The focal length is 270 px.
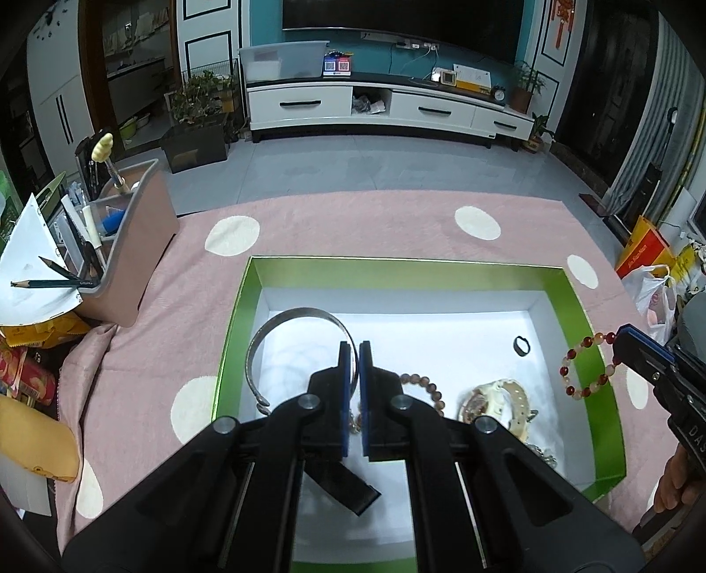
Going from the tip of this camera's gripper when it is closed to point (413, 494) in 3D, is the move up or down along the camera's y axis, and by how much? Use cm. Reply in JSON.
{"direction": "down", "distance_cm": 1.7}

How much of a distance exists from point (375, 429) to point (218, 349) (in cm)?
18.9

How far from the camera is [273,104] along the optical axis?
125.8 centimetres

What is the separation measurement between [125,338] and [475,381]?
1.123ft

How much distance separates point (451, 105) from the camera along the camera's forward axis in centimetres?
139.3

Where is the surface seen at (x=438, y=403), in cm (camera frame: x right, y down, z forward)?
(6.7, 9.8, 19.1)

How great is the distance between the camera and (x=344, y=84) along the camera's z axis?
4.069 feet

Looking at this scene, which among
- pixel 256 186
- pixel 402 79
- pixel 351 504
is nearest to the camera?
pixel 351 504

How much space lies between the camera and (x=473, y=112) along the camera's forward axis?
4.726 ft

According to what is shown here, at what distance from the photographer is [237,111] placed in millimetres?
1360

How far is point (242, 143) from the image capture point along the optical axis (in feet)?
4.742

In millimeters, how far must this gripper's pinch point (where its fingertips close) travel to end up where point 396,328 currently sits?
111

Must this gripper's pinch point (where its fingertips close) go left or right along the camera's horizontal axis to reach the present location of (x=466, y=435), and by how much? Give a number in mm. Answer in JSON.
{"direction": "right", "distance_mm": 35}

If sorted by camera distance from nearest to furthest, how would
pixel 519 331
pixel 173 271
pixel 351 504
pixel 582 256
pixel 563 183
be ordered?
pixel 351 504 < pixel 519 331 < pixel 173 271 < pixel 582 256 < pixel 563 183

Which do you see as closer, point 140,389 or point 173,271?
point 140,389

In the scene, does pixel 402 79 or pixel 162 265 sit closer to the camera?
pixel 162 265

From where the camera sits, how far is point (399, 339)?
0.748ft

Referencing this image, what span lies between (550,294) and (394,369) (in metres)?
0.170

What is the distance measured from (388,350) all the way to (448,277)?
7.9 cm

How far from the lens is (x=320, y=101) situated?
1303 mm

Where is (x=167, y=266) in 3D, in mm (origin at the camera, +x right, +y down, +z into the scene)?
(-217, -15, 263)

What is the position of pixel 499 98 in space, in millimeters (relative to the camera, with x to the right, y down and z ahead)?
(1098, -1354, 1471)

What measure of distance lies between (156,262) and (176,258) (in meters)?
0.027

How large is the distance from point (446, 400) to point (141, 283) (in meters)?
0.323

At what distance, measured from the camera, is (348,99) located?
4.340ft

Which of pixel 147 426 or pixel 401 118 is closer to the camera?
pixel 147 426

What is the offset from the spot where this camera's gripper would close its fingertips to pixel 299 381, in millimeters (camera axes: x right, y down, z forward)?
(-42, 46, 69)
